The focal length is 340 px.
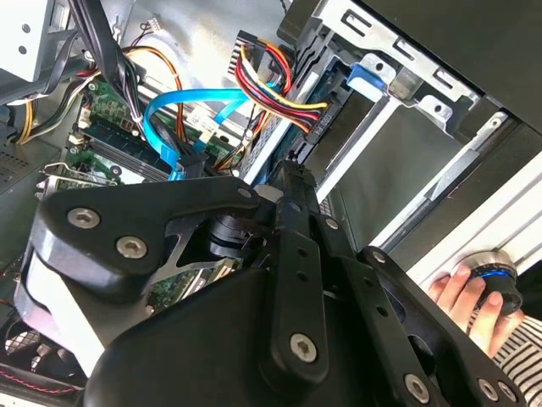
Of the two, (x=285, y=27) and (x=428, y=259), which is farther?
(x=428, y=259)

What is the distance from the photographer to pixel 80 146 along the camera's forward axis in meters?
0.323

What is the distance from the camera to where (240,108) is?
1.043ft

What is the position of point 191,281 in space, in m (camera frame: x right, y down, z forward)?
(-0.075, 0.077, 0.326)

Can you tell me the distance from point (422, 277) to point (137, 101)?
15.18 inches

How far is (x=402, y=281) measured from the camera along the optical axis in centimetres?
10.9

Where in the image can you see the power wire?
[286, 108]

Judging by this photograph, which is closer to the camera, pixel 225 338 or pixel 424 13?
pixel 225 338

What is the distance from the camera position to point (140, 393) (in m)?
0.050

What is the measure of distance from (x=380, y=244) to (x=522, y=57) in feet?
0.353

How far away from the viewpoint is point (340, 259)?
10.0 centimetres

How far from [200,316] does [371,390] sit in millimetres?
38

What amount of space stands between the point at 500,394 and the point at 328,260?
53mm

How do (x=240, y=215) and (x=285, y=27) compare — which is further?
(x=285, y=27)

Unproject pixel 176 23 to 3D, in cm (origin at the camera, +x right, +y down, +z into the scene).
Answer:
(-7.9, -15.2, 28.4)

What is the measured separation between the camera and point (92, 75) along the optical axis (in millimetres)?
272

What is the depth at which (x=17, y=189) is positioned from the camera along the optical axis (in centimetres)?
29.1

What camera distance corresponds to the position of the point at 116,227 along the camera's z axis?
7.3 cm
